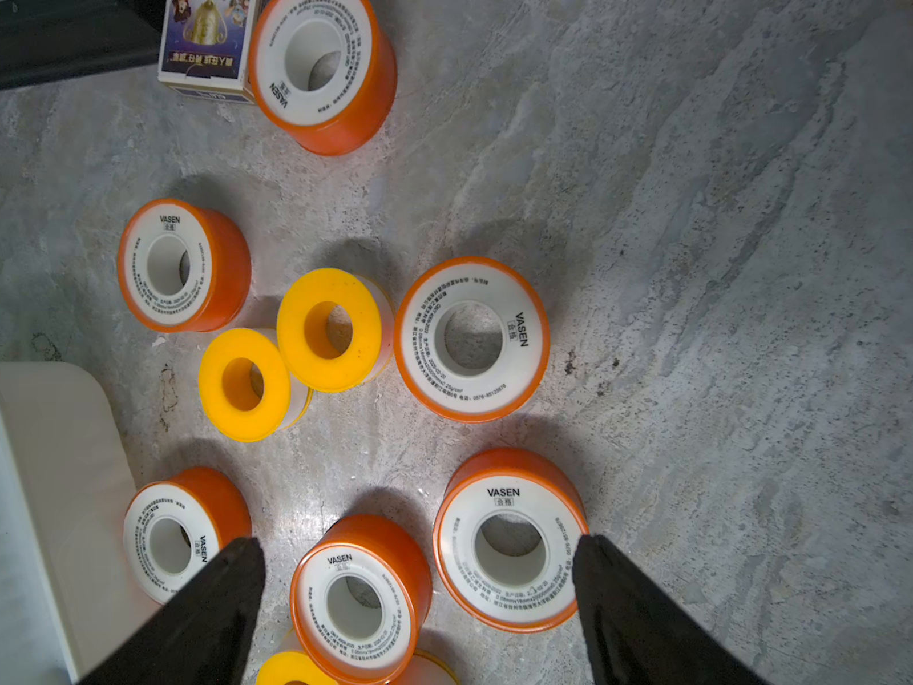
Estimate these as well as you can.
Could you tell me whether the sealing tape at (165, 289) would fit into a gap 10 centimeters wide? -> yes
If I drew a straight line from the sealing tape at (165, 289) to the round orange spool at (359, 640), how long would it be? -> 20.5 centimeters
